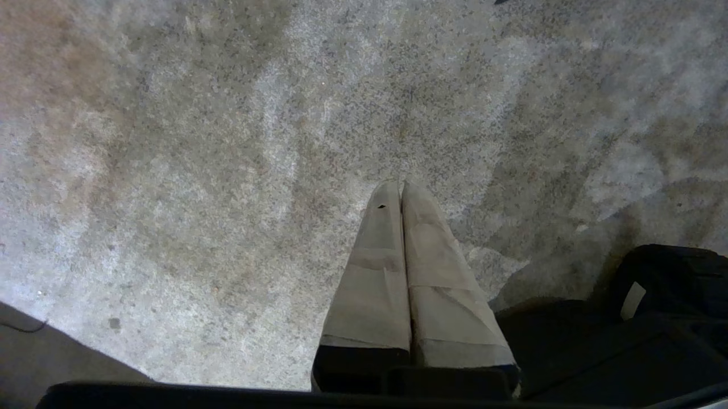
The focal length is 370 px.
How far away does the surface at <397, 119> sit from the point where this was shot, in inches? 16.1 in
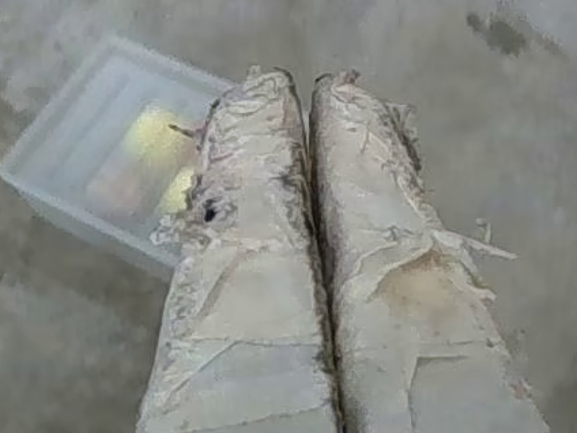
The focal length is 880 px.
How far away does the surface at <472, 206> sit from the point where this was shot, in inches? 31.8 in
